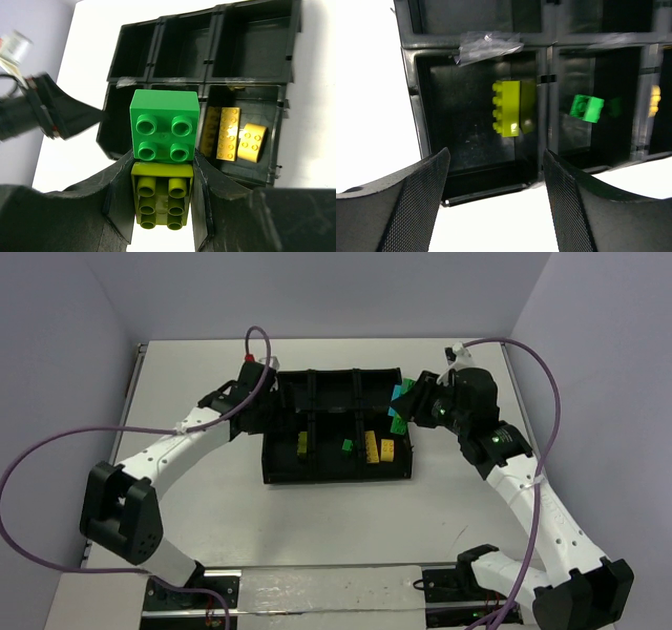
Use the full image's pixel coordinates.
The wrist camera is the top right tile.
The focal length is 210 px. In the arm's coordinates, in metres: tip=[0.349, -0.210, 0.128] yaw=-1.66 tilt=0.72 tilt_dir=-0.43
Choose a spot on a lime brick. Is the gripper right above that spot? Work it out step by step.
Lime brick: pixel (512, 107)
Going straight down, the gripper lands at: (473, 123)
Error right in the picture ~ 0.036 m
Error up in the picture ~ 0.022 m
Picture right, in the arm's axes = (cos(yaw), sin(yaw)) = (cos(-1.66), sin(-1.66)) = (-0.089, -0.996)
Picture up, in the arm's axes = (-sin(yaw), cos(yaw)) = (0.996, -0.089)
Move = error right * picture right + error up * picture up = 0.036 * (-0.089, -0.996) + 0.022 * (0.996, -0.089) = (0.019, -0.038) m
New position = tip + move = (0.349, -0.210) + (0.019, -0.038) = (0.368, -0.248) m
Length of the move = sqrt(0.019**2 + (-0.038)**2) = 0.042 m
Lined up (within 0.02 m)? 0.042 >= 0.02, so no
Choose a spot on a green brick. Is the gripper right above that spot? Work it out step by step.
Green brick: pixel (586, 107)
Going straight down, the gripper lands at: (473, 123)
Error right in the picture ~ 0.141 m
Error up in the picture ~ 0.019 m
Picture right, in the arm's axes = (cos(yaw), sin(yaw)) = (cos(-1.66), sin(-1.66)) = (-0.089, -0.996)
Picture up, in the arm's axes = (-sin(yaw), cos(yaw)) = (0.996, -0.089)
Move = error right * picture right + error up * picture up = 0.141 * (-0.089, -0.996) + 0.019 * (0.996, -0.089) = (0.006, -0.142) m
New position = tip + move = (0.349, -0.210) + (0.006, -0.142) = (0.355, -0.352) m
Length of the move = sqrt(0.006**2 + (-0.142)**2) = 0.142 m
Lined up (within 0.02 m)? 0.142 >= 0.02, so no
